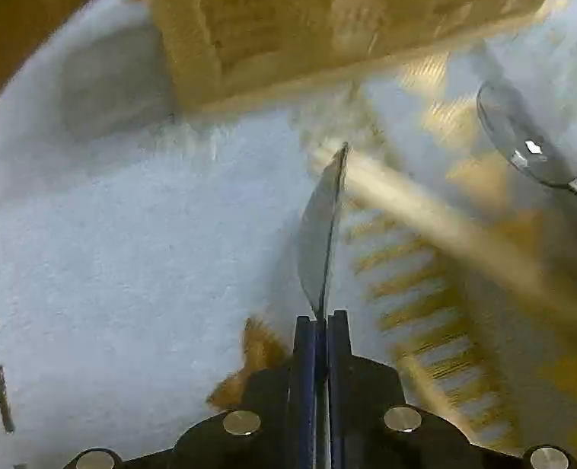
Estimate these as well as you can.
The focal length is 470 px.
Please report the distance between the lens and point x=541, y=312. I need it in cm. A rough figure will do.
14
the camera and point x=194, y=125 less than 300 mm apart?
Yes.
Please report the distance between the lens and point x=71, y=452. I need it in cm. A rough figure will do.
14
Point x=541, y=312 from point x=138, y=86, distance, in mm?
185
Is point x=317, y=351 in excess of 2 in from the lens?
Yes.
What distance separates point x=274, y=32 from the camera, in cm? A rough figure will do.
15
